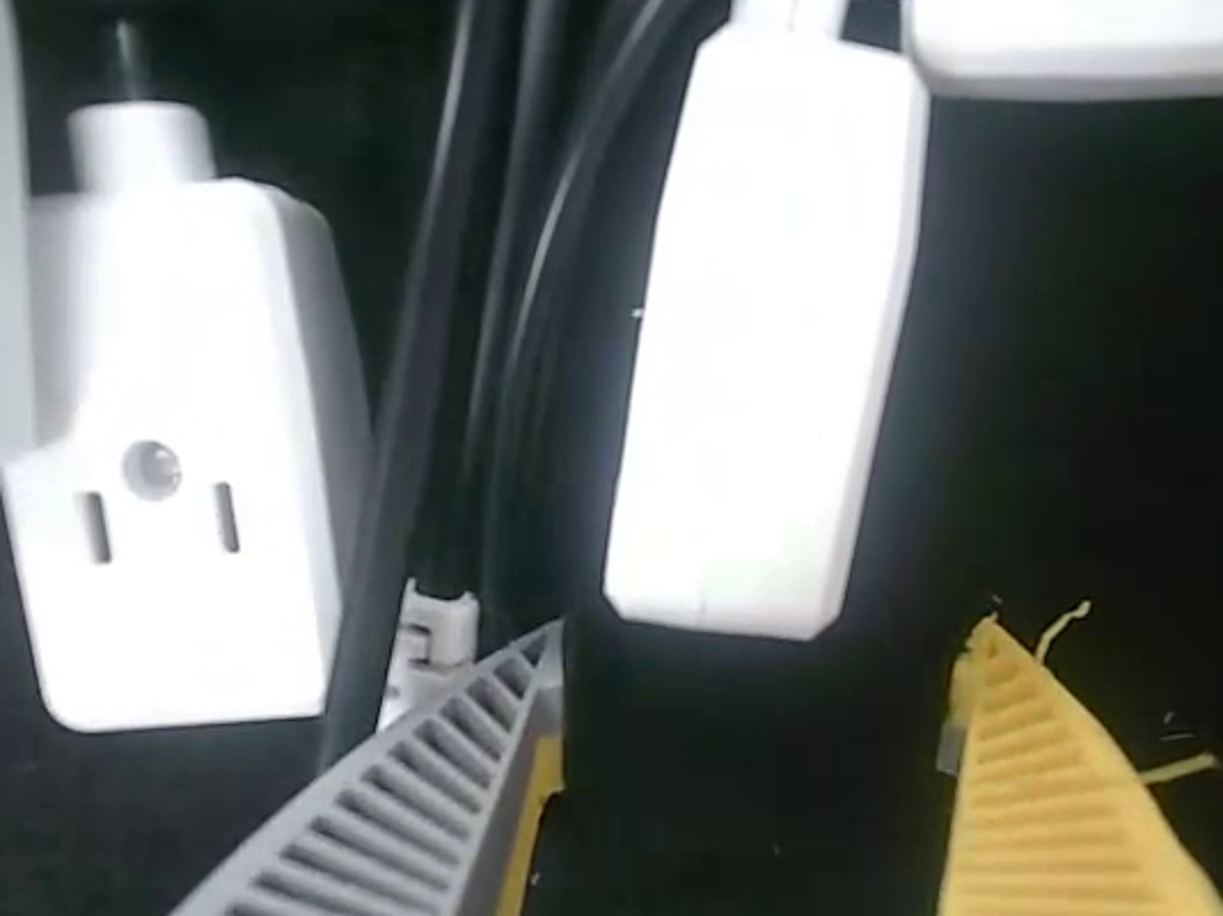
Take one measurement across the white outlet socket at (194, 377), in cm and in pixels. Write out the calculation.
True size ≈ 5.0 cm
Endpoints: (156, 724), (217, 180)
Size in pixels = √((217 - 156)² + (724 - 180)²) = 547 px
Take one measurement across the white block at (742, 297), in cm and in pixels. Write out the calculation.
True size ≈ 2.0 cm
Endpoints: (648, 281), (901, 324)
Size in pixels = √((901 - 648)² + (324 - 281)²) = 257 px
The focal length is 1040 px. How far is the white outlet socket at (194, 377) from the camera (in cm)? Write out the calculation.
Distance = focal length · true size / size in pixels = 1040 · 5.0 / 547 = 9.5 cm
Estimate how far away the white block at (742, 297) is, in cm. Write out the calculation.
Distance = focal length · true size / size in pixels = 1040 · 2.0 / 257 = 8.1 cm
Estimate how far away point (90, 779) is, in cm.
13.0
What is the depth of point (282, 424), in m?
0.09
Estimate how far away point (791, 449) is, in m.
0.08
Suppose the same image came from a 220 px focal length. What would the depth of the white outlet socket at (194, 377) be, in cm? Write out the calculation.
Distance = focal length · true size / size in pixels = 220 · 5.0 / 547 = 2.0 cm
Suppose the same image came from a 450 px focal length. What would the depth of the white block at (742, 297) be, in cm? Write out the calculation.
Distance = focal length · true size / size in pixels = 450 · 2.0 / 257 = 3.5 cm
